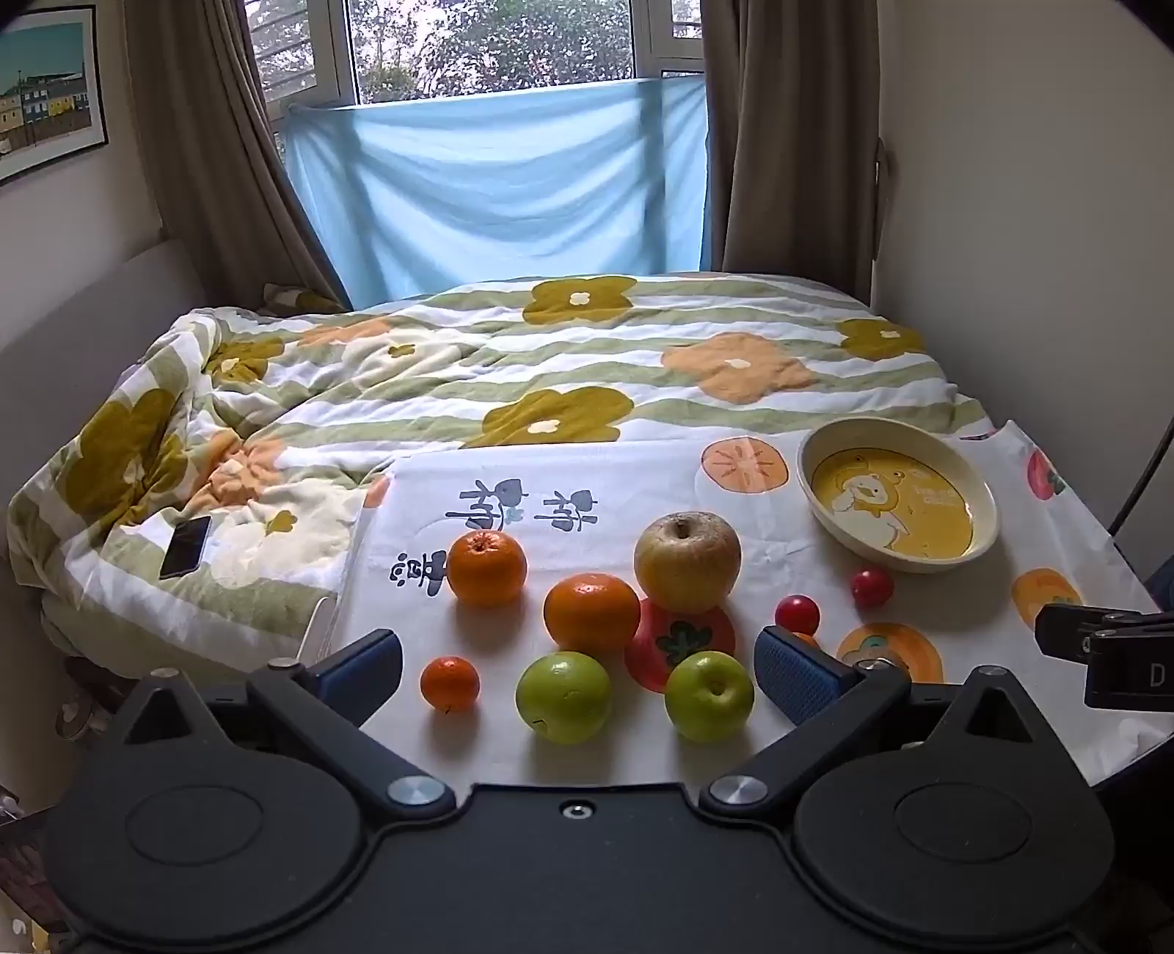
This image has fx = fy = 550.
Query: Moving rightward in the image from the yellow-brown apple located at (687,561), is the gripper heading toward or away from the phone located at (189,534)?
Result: Away from
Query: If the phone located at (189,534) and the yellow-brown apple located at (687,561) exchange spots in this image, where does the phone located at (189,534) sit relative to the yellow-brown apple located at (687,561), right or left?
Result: Right
